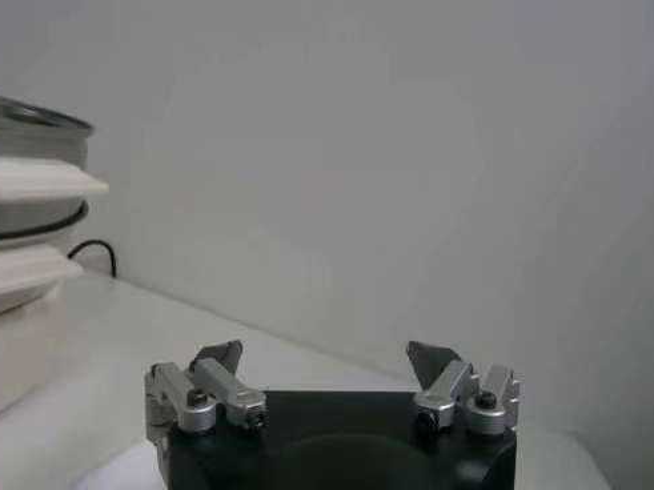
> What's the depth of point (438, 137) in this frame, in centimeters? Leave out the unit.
48.7
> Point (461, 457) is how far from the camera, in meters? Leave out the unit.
0.134
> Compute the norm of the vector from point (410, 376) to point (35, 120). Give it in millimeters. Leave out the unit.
489
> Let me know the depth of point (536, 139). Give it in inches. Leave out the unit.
18.3
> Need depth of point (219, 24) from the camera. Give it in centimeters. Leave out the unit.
52.6
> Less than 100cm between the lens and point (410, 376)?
Yes.
